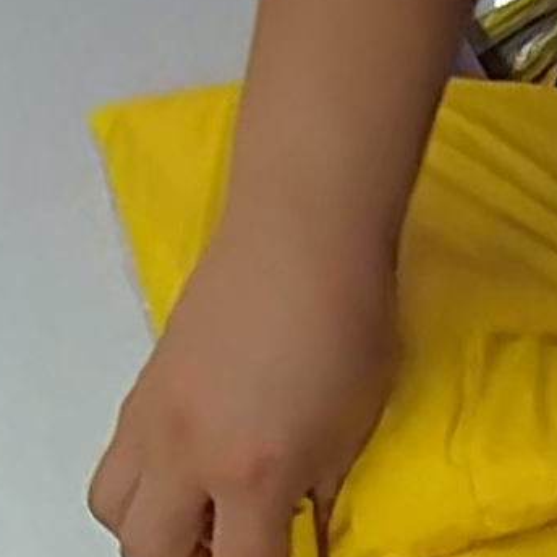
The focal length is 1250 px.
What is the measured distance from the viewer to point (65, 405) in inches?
22.14

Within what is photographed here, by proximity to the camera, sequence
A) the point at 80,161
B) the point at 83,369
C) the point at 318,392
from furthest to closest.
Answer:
1. the point at 80,161
2. the point at 83,369
3. the point at 318,392

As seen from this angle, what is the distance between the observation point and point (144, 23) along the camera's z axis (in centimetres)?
68.7

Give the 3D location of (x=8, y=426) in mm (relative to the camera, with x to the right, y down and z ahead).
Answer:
(-121, 67, 563)

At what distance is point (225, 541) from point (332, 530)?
4.1 cm

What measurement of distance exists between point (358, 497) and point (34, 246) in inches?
11.34

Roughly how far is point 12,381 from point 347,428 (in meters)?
0.245

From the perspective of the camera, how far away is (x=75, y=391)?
1.858ft

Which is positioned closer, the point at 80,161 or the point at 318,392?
the point at 318,392

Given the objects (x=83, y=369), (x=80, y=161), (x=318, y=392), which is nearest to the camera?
(x=318, y=392)

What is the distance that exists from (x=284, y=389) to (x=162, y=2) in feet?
1.264

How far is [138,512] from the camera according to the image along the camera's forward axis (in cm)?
38.3

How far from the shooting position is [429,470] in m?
0.371

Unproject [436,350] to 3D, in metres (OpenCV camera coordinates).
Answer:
(0.052, 0.024, 0.408)

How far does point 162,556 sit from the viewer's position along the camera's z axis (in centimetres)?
38.2

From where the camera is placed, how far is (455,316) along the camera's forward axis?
422mm

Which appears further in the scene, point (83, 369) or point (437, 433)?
point (83, 369)

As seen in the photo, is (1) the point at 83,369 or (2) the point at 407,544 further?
(1) the point at 83,369

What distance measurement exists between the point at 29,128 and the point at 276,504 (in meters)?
0.345

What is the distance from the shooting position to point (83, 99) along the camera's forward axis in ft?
2.176

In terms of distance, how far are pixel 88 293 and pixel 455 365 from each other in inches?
9.55

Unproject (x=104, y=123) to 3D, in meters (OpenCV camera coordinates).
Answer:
(-0.078, -0.069, 0.573)

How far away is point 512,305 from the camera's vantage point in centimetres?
43.7
